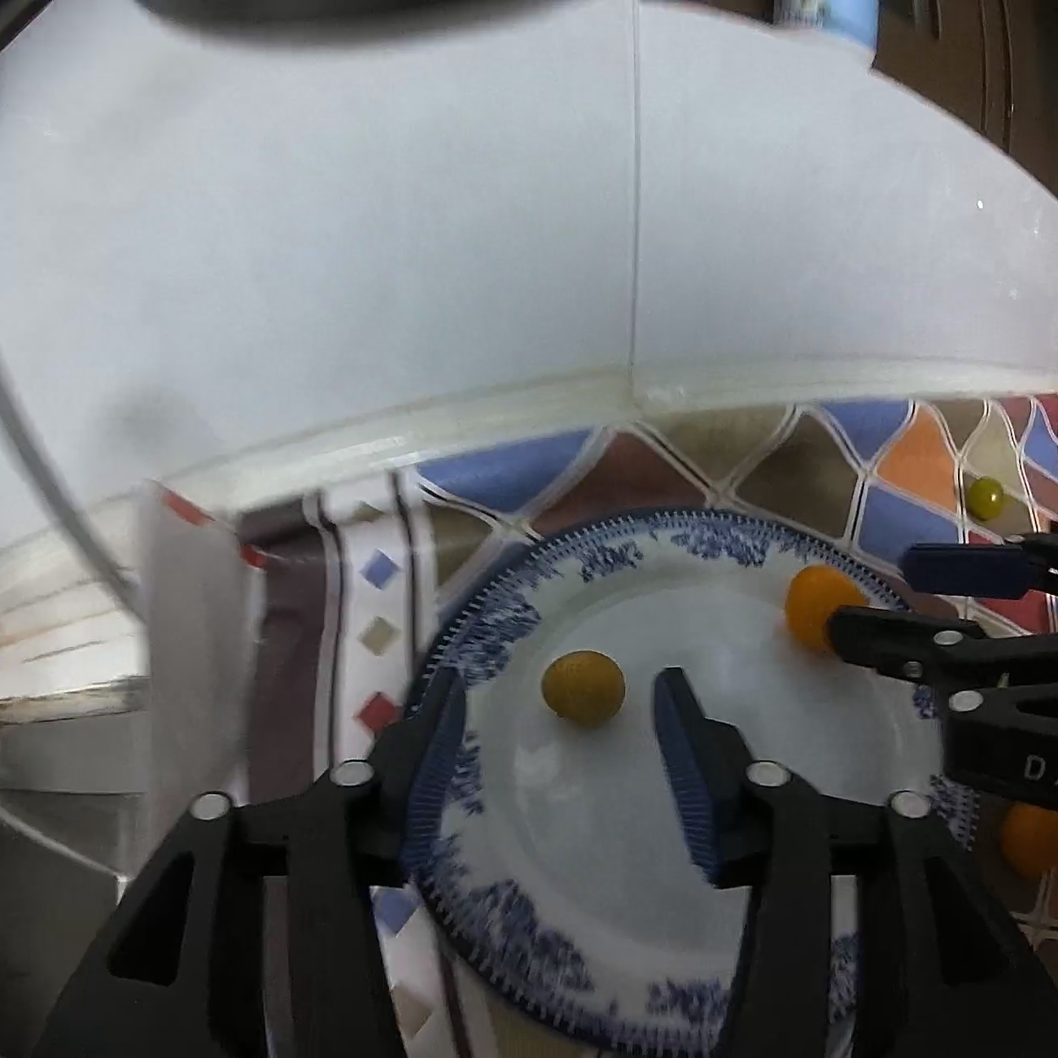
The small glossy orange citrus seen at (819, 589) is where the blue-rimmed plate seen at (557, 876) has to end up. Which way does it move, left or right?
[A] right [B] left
A

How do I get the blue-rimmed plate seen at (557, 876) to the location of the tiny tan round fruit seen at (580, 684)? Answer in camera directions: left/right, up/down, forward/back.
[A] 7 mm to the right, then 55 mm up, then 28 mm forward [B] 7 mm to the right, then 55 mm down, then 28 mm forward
A

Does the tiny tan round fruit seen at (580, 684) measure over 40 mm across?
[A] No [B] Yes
A

